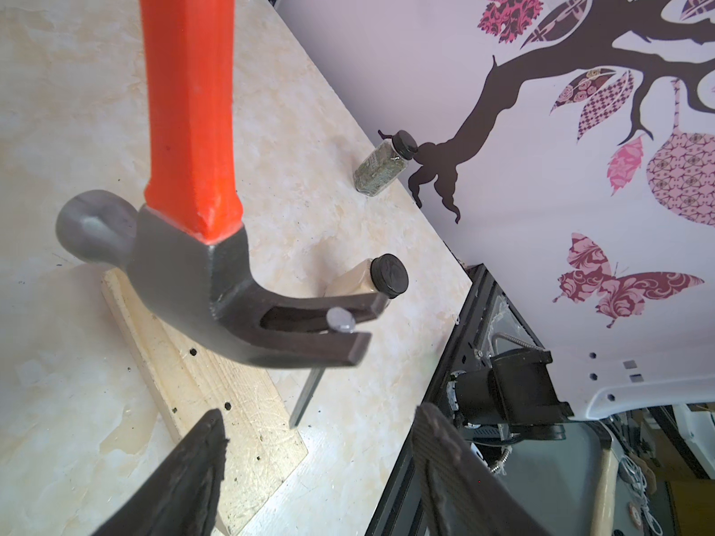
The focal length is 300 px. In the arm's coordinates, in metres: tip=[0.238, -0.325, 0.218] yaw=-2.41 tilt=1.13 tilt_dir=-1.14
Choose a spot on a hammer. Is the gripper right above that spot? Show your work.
Hammer: pixel (177, 244)
Going straight down, the gripper lands at: (183, 448)
Offset right in the image: about -0.054 m
Offset up in the image: about 0.036 m
Image right, in the arm's axes = (cos(yaw), sin(yaw)) = (cos(-2.41), sin(-2.41)) = (-0.744, -0.668)
Image up, in the arm's axes = (-sin(yaw), cos(yaw)) = (0.668, -0.744)
Move = offset right * image right + offset up * image up = -0.054 * (-0.744, -0.668) + 0.036 * (0.668, -0.744) = (0.064, 0.009) m
Goal = tip + move = (0.238, -0.325) + (0.064, 0.009) = (0.302, -0.316) m
Length of the move = sqrt(0.064^2 + 0.009^2) = 0.065 m
Lined up (within 0.02 m)? 0.065 >= 0.02, so no
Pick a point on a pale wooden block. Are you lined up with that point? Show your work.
Pale wooden block: pixel (192, 384)
Going straight down, the gripper lands at: (183, 448)
Offset right in the image: about -0.010 m (as if seen from straight overhead; perspective puts the point's pixel right of the landing spot)
Offset up in the image: about 0.038 m
Image right, in the arm's axes = (cos(yaw), sin(yaw)) = (cos(-2.41), sin(-2.41)) = (-0.744, -0.668)
Image up, in the arm's axes = (-sin(yaw), cos(yaw)) = (0.668, -0.744)
Move = offset right * image right + offset up * image up = -0.010 * (-0.744, -0.668) + 0.038 * (0.668, -0.744) = (0.033, -0.022) m
Goal = tip + move = (0.238, -0.325) + (0.033, -0.022) = (0.271, -0.347) m
Length of the move = sqrt(0.033^2 + (-0.022)^2) = 0.040 m
Lined up (within 0.02 m)? 0.040 >= 0.02, so no
